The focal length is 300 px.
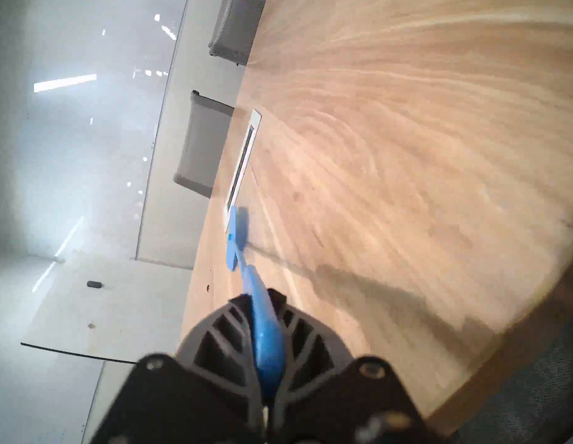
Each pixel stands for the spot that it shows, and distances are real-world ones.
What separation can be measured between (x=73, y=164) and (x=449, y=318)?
3343 mm

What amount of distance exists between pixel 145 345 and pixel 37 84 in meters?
2.483

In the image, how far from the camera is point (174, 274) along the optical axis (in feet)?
10.238

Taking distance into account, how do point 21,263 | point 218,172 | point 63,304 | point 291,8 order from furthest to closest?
point 21,263
point 63,304
point 218,172
point 291,8

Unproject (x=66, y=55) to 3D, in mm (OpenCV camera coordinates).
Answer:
(-1879, -1446, 2204)

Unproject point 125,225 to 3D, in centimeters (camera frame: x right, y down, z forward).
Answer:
(-169.3, 3.4, 303.0)

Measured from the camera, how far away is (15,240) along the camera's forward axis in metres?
2.809

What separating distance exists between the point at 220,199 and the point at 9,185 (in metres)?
3.122

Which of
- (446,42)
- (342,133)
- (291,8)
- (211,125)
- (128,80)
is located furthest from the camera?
(128,80)

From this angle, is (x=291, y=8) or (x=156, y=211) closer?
(x=291, y=8)

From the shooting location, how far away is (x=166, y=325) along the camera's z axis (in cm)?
251.8

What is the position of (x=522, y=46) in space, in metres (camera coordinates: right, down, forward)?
(0.088, -0.064, 0.097)

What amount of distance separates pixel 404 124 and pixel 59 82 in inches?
125.54

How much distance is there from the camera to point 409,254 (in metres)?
0.136

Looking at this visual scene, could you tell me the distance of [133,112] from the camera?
2.555 meters

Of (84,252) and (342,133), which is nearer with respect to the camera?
(342,133)

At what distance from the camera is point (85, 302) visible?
2351mm

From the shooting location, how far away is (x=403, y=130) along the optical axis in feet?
0.521

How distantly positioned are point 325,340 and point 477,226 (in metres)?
0.069

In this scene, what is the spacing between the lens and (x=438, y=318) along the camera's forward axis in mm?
114

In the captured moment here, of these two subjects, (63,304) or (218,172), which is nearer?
(218,172)

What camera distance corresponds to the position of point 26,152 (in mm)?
2476

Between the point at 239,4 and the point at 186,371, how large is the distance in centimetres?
126.1
